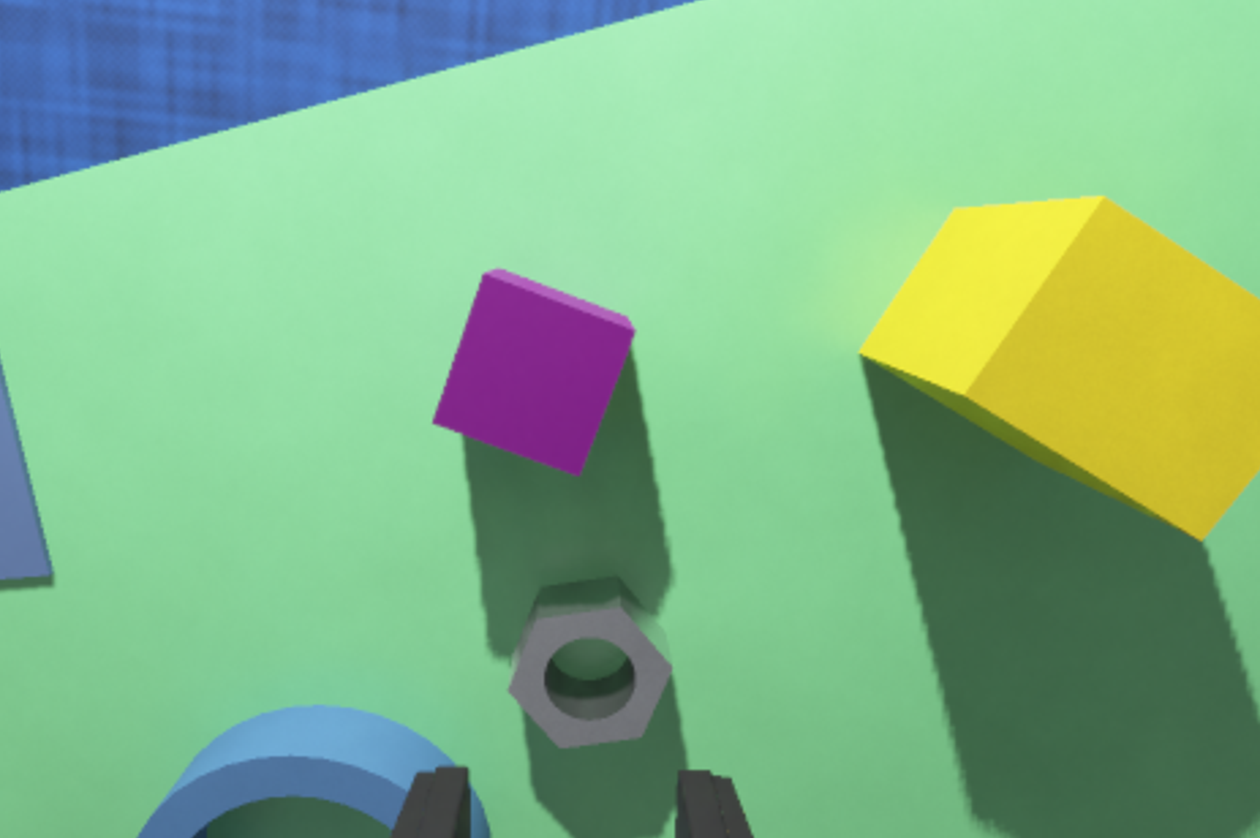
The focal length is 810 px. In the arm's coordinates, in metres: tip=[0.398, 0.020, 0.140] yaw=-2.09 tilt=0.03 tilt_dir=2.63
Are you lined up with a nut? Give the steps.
Nut: at (600, 697)
Going straight down, the gripper lands at: (576, 607)
Error right in the image ≈ 0.007 m
Error up in the image ≈ -0.022 m
Image right, in the arm's axes = (cos(yaw), sin(yaw)) = (cos(-2.09), sin(-2.09)) = (-0.496, -0.868)
Image up, in the arm's axes = (-sin(yaw), cos(yaw)) = (0.868, -0.496)
Move = error right * image right + error up * image up = 0.007 * (-0.496, -0.868) + (-0.022) * (0.868, -0.496) = (-0.023, 0.005) m
Target = tip + move = (0.398, 0.020) + (-0.023, 0.005) = (0.375, 0.025) m
Length of the move = sqrt((-0.023)^2 + 0.005^2) = 0.024 m
Lined up (within 0.02 m)? 0.024 >= 0.02, so no
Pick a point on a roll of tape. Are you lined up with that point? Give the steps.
Roll of tape: at (262, 765)
Going straight down, the gripper lands at: (576, 607)
Error right in the image ≈ -0.083 m
Error up in the image ≈ -0.036 m
Image right, in the arm's axes = (cos(yaw), sin(yaw)) = (cos(-2.09), sin(-2.09)) = (-0.496, -0.868)
Image up, in the arm's axes = (-sin(yaw), cos(yaw)) = (0.868, -0.496)
Move = error right * image right + error up * image up = -0.083 * (-0.496, -0.868) + (-0.036) * (0.868, -0.496) = (0.010, 0.090) m
Target = tip + move = (0.398, 0.020) + (0.010, 0.090) = (0.408, 0.110) m
Length of the move = sqrt(0.010^2 + 0.090^2) = 0.091 m
Lined up (within 0.02 m)? 0.091 >= 0.02, so no
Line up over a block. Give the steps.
Block: at (534, 371)
Going straight down, the gripper lands at: (576, 607)
Error right in the image ≈ -0.010 m
Error up in the image ≈ 0.074 m
Image right, in the arm's axes = (cos(yaw), sin(yaw)) = (cos(-2.09), sin(-2.09)) = (-0.496, -0.868)
Image up, in the arm's axes = (-sin(yaw), cos(yaw)) = (0.868, -0.496)
Move = error right * image right + error up * image up = -0.010 * (-0.496, -0.868) + 0.074 * (0.868, -0.496) = (0.069, -0.028) m
Target = tip + move = (0.398, 0.020) + (0.069, -0.028) = (0.467, -0.008) m
Length of the move = sqrt(0.069^2 + (-0.028)^2) = 0.074 m
Already lined up (within 0.02 m)? 0.074 >= 0.02, so no
